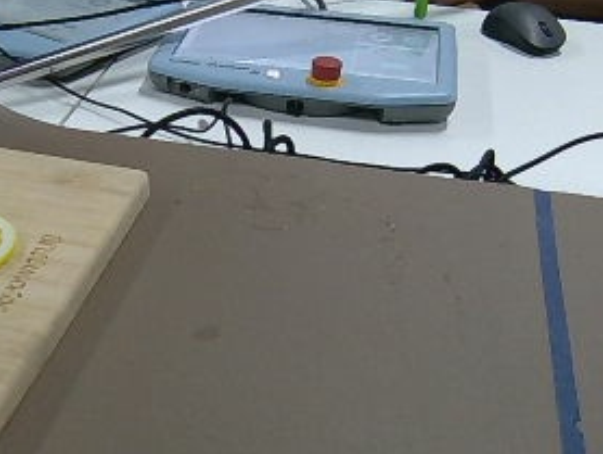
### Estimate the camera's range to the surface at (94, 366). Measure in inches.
Somewhere near 17.7 in.

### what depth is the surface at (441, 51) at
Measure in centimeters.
Maybe 105.6 cm.

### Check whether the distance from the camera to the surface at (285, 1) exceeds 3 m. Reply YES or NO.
NO

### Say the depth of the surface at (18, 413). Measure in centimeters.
The surface at (18, 413) sits about 41.8 cm away.

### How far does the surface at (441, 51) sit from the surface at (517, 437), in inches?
26.8 in or so.

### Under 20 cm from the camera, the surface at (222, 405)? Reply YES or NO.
NO

